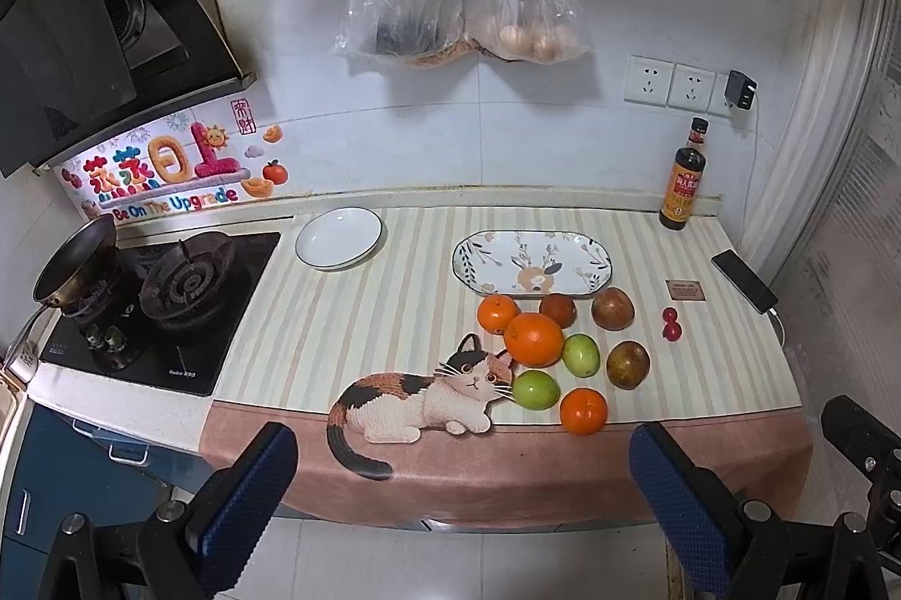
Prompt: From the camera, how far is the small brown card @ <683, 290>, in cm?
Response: 65.3cm.

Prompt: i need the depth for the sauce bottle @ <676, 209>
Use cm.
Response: Close to 71.9cm.

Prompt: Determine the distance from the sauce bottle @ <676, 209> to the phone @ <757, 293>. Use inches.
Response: Approximately 9.2in.

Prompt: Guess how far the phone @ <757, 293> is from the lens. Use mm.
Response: About 628mm from the camera.

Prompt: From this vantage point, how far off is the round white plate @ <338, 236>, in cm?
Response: Roughly 77.7cm from the viewpoint.

